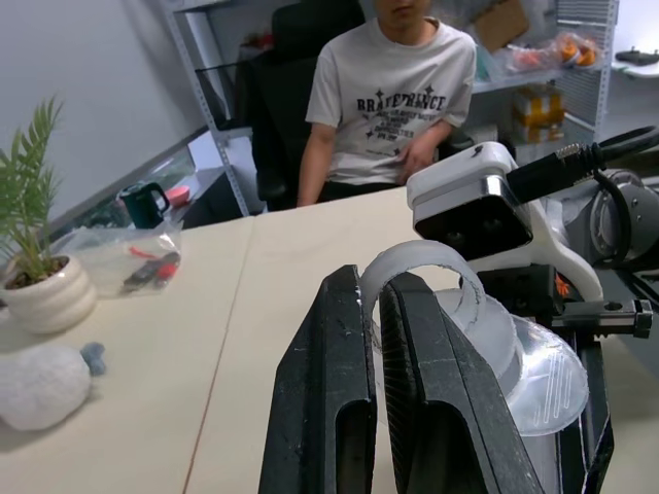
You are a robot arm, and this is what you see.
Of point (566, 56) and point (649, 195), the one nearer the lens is point (649, 195).
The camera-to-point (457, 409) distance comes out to 0.060 m.
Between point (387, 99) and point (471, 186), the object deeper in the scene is point (387, 99).
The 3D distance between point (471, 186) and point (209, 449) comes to 0.305 m.
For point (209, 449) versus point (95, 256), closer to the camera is point (209, 449).
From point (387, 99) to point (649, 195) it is 0.933 m.
